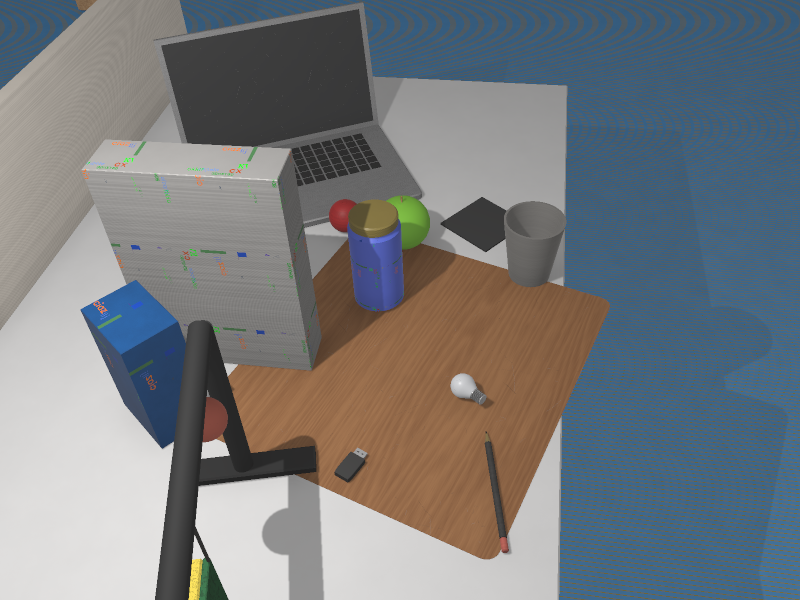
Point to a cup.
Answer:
[532, 252]

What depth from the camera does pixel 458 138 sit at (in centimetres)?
132.9

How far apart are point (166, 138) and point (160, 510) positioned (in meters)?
0.770

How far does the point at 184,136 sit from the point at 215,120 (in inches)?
2.26

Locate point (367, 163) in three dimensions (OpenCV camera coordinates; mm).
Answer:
(-54, -228, 1263)

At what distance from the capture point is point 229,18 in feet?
10.643

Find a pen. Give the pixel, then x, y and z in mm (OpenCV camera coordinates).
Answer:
[496, 495], at (103, 209, 809)

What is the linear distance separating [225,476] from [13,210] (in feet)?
1.669

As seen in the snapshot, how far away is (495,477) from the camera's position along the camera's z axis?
2.709 feet

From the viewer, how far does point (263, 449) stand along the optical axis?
87.2 centimetres

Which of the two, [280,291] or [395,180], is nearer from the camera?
[280,291]

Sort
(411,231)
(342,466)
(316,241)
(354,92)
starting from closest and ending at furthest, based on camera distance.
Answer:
(342,466) < (411,231) < (316,241) < (354,92)

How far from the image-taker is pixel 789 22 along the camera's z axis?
9.907 ft

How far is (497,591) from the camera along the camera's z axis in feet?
2.435

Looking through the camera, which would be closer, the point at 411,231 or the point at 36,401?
the point at 36,401

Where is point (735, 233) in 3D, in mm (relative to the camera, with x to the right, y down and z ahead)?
(931, -185, 2101)

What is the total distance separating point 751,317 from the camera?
1869 mm

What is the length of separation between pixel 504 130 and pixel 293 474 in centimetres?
76.6

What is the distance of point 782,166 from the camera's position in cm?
232.0
